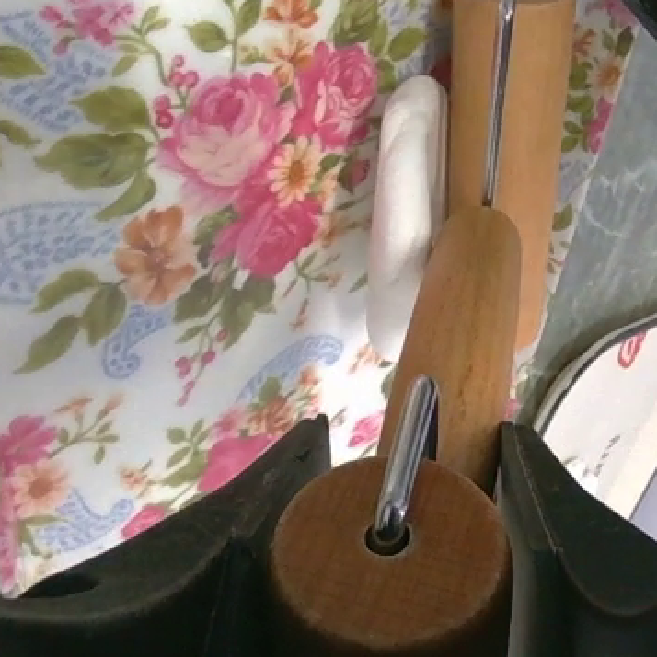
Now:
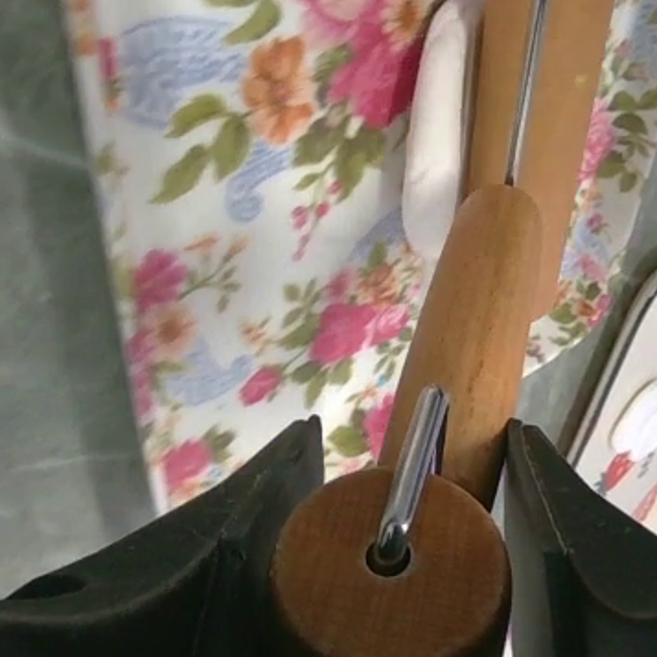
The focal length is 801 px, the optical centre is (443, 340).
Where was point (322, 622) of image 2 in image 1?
moved
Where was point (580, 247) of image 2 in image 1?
hidden
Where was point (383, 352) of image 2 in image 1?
hidden
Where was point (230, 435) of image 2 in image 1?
hidden
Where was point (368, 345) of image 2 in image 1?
hidden
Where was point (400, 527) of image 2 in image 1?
moved
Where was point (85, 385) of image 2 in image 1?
out of view
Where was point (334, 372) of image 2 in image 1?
hidden
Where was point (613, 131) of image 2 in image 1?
hidden
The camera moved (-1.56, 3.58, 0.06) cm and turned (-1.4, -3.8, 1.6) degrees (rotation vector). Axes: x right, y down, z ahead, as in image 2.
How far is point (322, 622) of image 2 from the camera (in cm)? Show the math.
In image 1: it moved, so can't triangulate
Estimated depth ≈ 9.6 cm
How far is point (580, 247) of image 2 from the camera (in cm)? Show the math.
In image 1: hidden, so can't triangulate
Estimated depth ≈ 33.1 cm
